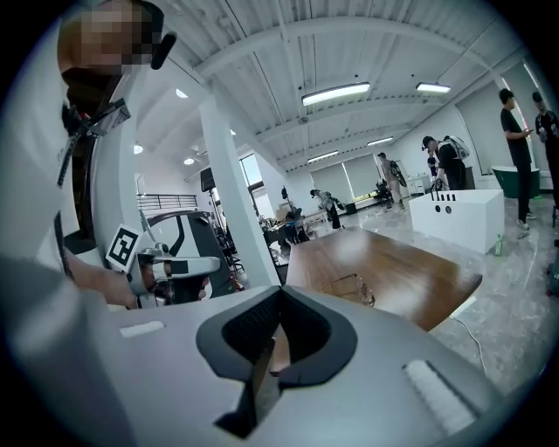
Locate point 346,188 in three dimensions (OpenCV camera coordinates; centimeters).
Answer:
(231.5, -118.4, 436.1)

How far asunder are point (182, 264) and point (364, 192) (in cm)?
523.2

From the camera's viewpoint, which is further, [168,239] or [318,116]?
[318,116]

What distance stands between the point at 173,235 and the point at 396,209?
5.08 meters

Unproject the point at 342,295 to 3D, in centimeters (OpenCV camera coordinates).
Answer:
(20.1, 24.3, 37.7)

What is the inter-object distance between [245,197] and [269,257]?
2.167 feet

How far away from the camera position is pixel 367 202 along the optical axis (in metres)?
4.26

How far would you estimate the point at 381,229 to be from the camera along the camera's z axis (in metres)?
2.56

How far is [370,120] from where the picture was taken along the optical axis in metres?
2.77

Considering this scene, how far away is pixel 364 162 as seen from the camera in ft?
13.33

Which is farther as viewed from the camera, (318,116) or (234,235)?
(318,116)

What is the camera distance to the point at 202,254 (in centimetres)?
106.1

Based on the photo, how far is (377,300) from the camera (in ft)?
0.96

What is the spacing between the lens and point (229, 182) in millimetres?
1165

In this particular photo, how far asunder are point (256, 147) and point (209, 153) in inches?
71.35

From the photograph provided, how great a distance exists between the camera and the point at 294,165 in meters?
4.63

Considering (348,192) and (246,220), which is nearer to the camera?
(246,220)

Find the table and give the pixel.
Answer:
[410, 262]

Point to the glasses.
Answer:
[355, 287]
